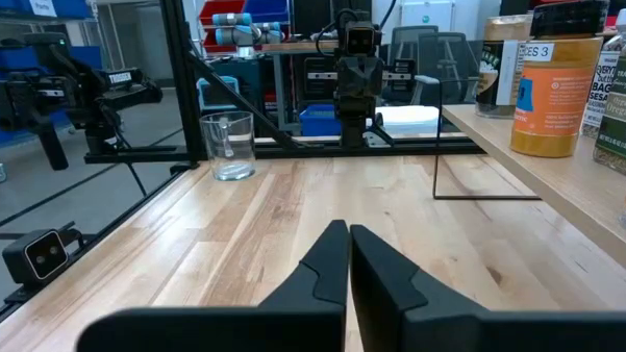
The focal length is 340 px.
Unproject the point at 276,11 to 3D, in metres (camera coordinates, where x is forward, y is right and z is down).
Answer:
(4.391, -0.471, -2.127)

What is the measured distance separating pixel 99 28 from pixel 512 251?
5376mm

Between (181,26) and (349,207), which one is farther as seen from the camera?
(181,26)

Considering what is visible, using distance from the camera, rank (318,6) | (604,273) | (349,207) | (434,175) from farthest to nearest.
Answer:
(318,6) > (434,175) > (349,207) > (604,273)

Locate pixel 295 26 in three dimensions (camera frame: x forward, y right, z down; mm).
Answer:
(3931, -204, -1735)

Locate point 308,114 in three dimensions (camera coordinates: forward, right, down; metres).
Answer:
(2.288, -0.027, -0.418)

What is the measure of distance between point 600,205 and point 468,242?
0.244m

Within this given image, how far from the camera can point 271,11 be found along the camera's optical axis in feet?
14.462

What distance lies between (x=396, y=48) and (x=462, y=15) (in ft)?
5.410

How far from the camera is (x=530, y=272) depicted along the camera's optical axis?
1.173ft

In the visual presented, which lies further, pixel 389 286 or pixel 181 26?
pixel 181 26

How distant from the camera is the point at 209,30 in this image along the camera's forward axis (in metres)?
2.933

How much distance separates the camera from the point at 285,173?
2.234 ft

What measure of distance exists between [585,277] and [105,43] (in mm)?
5655

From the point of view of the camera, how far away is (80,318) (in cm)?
33.2

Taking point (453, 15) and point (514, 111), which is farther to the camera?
point (453, 15)

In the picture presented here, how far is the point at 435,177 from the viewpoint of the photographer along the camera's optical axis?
1.861ft

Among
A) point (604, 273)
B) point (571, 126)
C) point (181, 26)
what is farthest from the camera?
point (181, 26)

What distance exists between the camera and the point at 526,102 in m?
0.261

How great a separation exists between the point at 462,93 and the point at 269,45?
1755 millimetres

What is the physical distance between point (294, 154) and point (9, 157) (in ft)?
14.133

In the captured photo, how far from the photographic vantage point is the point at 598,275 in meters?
0.346

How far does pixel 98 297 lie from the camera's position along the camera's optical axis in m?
0.361
